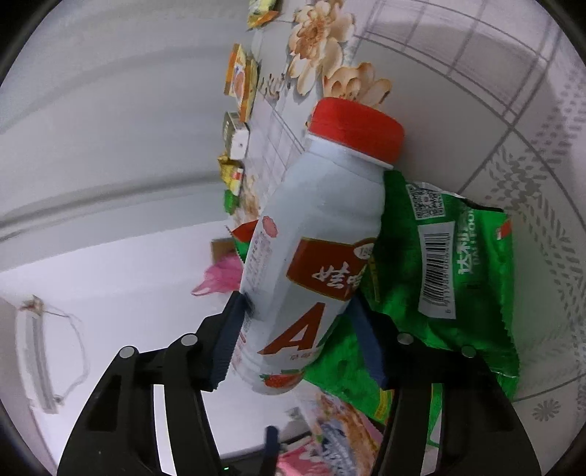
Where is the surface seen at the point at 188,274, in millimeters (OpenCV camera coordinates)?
(-778, 228, 1446)

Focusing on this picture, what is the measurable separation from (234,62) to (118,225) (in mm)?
1139

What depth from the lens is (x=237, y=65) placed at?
227 mm

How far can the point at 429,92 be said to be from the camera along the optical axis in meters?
0.061

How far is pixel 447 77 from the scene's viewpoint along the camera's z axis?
0.169 feet

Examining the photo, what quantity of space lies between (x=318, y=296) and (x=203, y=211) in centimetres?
118.8

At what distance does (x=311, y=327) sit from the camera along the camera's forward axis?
102 mm

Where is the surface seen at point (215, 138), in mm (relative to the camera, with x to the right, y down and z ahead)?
(-386, -475, 913)

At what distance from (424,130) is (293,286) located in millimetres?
82

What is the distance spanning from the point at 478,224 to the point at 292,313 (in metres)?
0.083

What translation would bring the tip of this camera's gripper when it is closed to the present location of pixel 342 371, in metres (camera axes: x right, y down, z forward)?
(0.029, 0.056, 0.011)

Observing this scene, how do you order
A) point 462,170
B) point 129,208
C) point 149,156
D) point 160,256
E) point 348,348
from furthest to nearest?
point 160,256, point 129,208, point 149,156, point 348,348, point 462,170

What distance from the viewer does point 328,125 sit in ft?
0.236

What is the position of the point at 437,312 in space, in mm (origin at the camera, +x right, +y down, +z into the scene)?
(57, 29, 78)

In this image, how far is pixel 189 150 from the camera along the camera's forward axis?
90.9 centimetres

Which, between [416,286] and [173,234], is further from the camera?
[173,234]

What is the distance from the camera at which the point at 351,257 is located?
8.5 centimetres

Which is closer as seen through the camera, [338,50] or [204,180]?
[338,50]

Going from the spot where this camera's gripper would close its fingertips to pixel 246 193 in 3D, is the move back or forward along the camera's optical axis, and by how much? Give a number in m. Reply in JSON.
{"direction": "forward", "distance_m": 0.209}

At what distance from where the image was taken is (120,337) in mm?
1100

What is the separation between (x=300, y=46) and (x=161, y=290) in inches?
65.05

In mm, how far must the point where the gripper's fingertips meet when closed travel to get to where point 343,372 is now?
65

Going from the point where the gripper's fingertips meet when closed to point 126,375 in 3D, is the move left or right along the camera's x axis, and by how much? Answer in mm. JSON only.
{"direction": "left", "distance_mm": 60}

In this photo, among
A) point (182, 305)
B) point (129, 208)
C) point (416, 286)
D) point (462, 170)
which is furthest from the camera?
point (182, 305)

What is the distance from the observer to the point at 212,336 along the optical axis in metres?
0.078

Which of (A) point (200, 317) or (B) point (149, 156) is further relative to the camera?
(A) point (200, 317)

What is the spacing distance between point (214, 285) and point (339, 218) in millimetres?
1339
